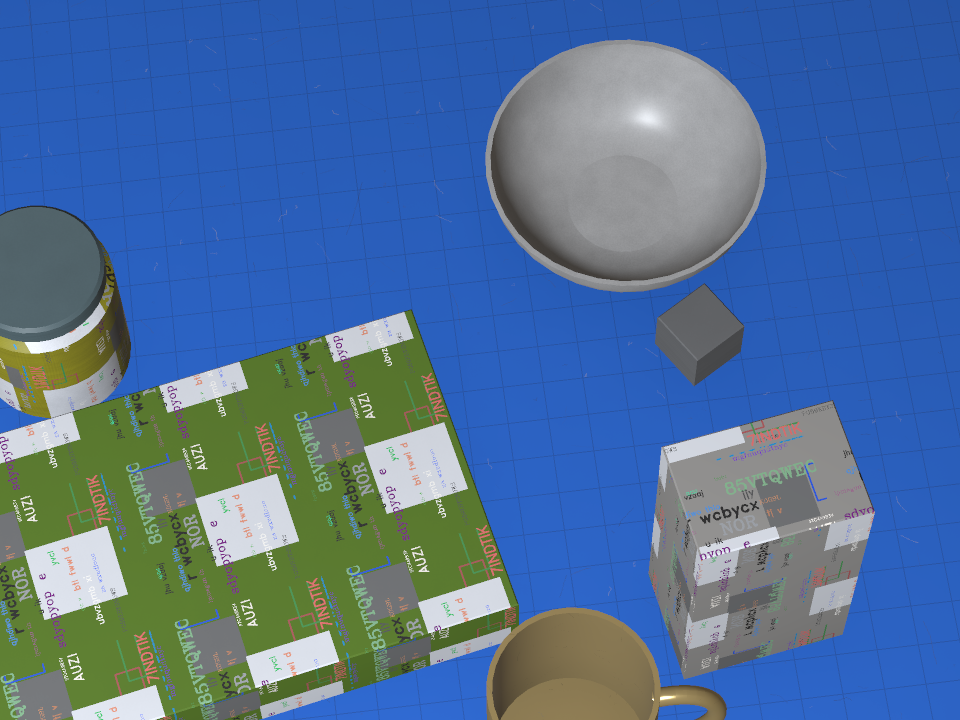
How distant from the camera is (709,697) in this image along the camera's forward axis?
164.5 cm

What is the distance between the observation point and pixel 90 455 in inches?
68.57

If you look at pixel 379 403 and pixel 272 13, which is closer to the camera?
pixel 379 403

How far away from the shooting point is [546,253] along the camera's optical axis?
5.990ft

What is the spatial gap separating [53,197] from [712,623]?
0.482 m

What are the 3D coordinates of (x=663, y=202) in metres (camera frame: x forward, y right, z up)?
(1.859, 0.107, 0.092)

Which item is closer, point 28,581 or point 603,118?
point 28,581

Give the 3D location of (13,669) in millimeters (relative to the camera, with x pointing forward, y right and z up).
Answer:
(1689, -247, -164)

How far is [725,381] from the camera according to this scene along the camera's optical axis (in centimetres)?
181.4

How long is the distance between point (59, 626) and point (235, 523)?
4.29 inches

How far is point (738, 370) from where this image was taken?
1817mm

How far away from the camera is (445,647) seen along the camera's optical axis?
172.4cm

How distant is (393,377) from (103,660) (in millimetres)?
224

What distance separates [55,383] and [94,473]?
0.060 m

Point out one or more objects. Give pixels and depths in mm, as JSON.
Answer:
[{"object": "block", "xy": [699, 334], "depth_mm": 1788}]

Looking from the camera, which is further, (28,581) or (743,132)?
(743,132)

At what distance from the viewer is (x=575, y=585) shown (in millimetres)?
1761

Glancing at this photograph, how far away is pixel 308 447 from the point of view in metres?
1.743
